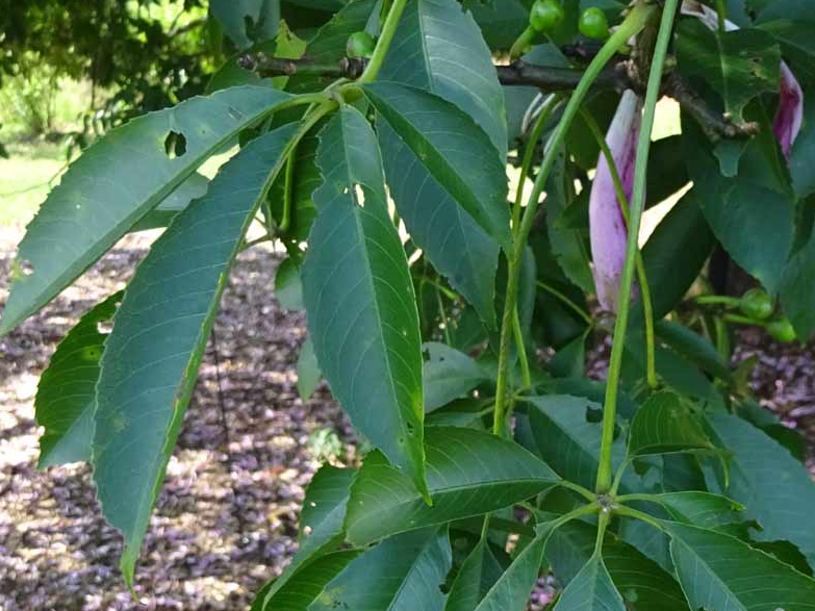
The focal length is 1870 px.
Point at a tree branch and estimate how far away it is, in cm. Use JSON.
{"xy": [528, 79], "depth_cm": 61.0}
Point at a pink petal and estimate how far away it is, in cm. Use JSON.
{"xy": [608, 200], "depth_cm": 64.8}
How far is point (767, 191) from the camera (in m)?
0.649
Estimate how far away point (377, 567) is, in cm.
52.7
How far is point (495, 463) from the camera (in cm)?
51.1
